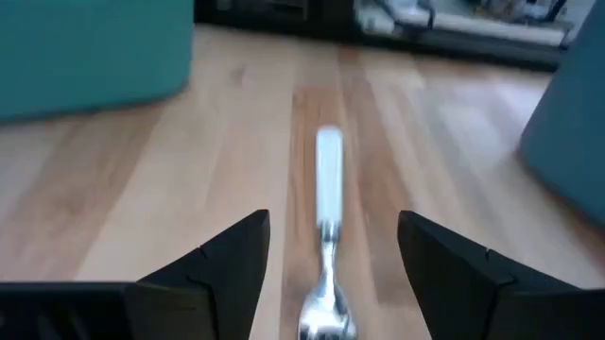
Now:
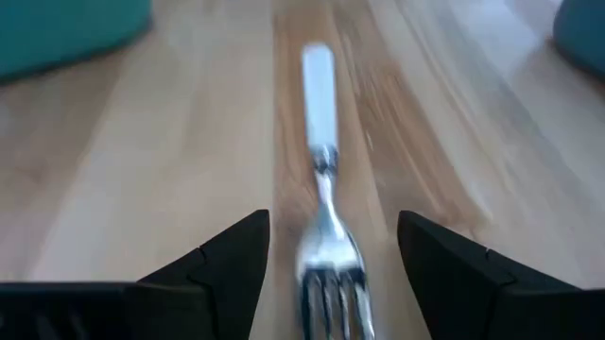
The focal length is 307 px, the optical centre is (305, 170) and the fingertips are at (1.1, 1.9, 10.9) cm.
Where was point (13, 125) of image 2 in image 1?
[55, 157]
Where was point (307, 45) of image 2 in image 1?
[321, 127]
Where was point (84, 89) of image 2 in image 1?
[121, 134]
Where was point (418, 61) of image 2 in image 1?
[410, 153]
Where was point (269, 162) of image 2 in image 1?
[282, 230]
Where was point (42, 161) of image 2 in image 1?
[78, 195]
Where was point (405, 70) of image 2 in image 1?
[399, 159]
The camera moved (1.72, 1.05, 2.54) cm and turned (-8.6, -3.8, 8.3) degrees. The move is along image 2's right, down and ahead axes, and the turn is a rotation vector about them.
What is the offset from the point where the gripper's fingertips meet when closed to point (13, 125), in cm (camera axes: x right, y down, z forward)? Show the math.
In image 1: (55, 157)
Lens distortion: small
Without the rotation = (55, 157) rotated by (8.6, 3.8, -8.3) degrees = (83, 146)
Disparity in x = 83 − 13 = 70 px
Pixels from centre = 83 − 305 = -222 px
Depth = (focal length × move right − pixels from centre × move ahead) / disparity = (307 × 1.72 − (-222) × 2.54) / 70 = (528.04 − (-563.88)) / 70 = 1091.92 / 70 = 15.6 cm
Right of the camera ≈ -15.0 cm
Down from the camera ≈ -2.3 cm
From the fingertips = (right, down, depth) − fingertips = (-15.0, -2.3, 15.6) − (1.1, 1.9, 10.9) = (-16.1, -4.2, 4.7) cm
Between the fingers? no
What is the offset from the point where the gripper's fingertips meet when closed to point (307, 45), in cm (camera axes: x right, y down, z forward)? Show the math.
In image 1: (321, 127)
Lens distortion: small
Without the rotation = (321, 127) rotated by (8.6, 3.8, -8.3) degrees = (332, 75)
Disparity in y = 75 − 45 = 30 px
Pixels from centre = 75 − 170 = -95 px
Depth = (focal length × move down − pixels from centre × move ahead) / disparity = (307 × 1.05 − (-95) × 2.54) / 30 = (322.35 − (-241.3)) / 30 = 563.65 / 30 = 18.8 cm
Right of the camera = (x − centre x) × depth / focal length = (307 − 305) × 18.8 / 307 = 0.1 cm
Down from the camera = (y − centre y) × depth / focal length = (45 − 170) × 18.8 / 307 = -7.7 cm
From the fingertips = (right, down, depth) − fingertips = (0.1, -7.7, 18.8) − (1.1, 1.9, 10.9) = (-1.0, -9.6, 7.9) cm
Between the fingers? no
